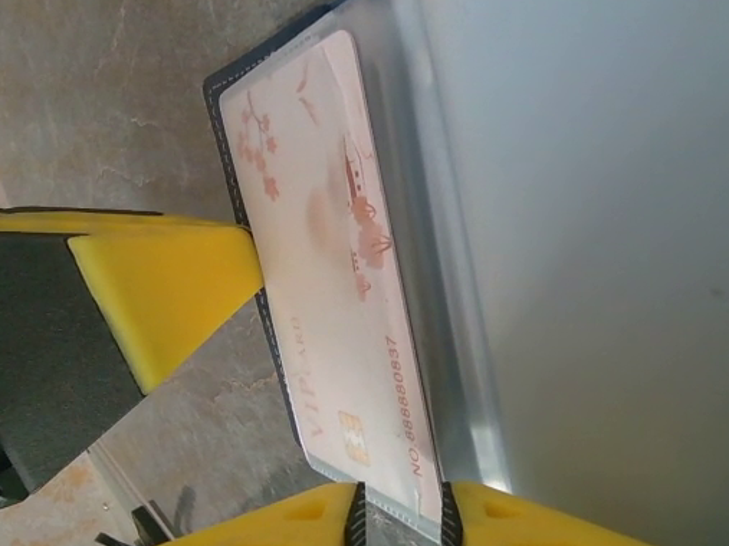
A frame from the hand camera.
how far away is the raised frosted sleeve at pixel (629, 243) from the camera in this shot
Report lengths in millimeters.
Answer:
about 73 mm
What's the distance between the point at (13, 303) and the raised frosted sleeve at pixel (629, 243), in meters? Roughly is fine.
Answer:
about 0.11 m
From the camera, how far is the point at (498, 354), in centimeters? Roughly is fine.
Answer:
about 10 cm
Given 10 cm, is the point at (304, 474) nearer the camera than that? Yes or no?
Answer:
no
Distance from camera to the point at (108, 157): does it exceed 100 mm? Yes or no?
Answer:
yes
